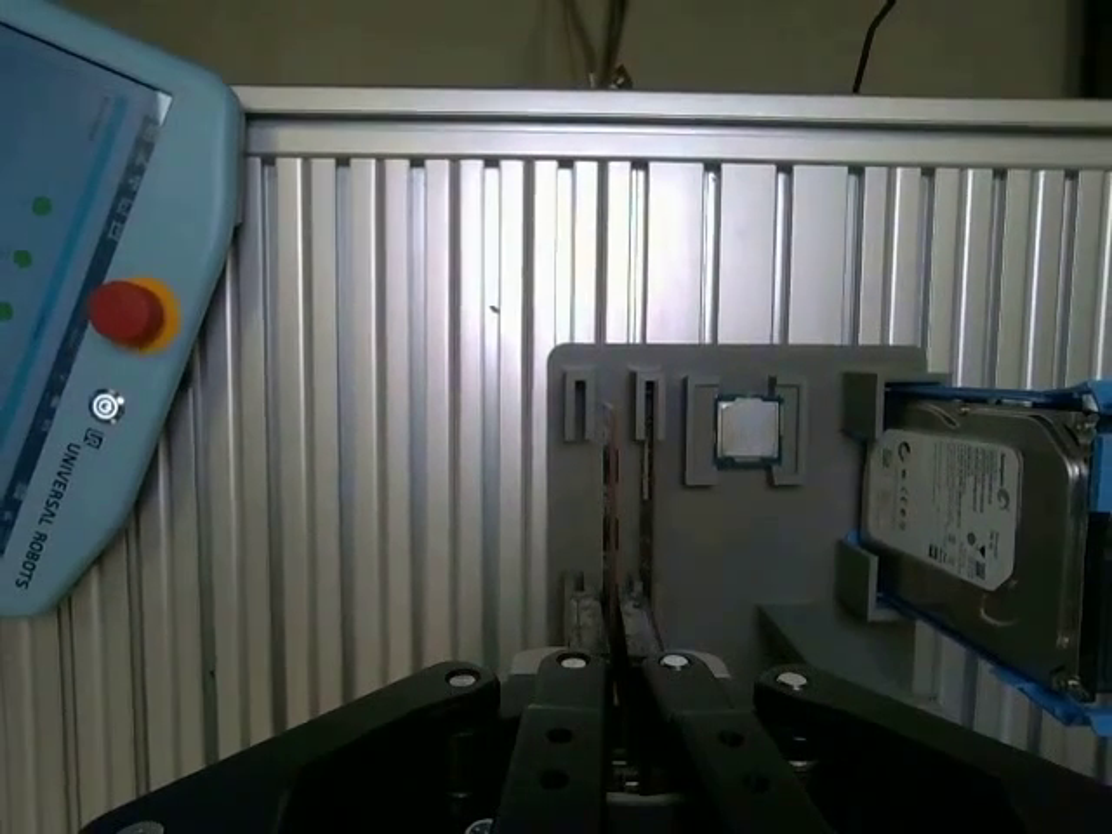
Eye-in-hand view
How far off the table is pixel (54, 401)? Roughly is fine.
3 centimetres
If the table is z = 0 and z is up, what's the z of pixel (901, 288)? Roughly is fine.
0 centimetres
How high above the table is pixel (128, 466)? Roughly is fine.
3 centimetres
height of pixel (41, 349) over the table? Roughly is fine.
3 centimetres
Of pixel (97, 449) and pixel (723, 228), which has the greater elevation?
pixel (97, 449)
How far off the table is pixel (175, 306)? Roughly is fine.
3 centimetres
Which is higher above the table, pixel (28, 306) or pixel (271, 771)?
pixel (271, 771)
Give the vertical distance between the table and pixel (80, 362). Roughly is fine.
4 centimetres
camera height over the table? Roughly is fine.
38 centimetres
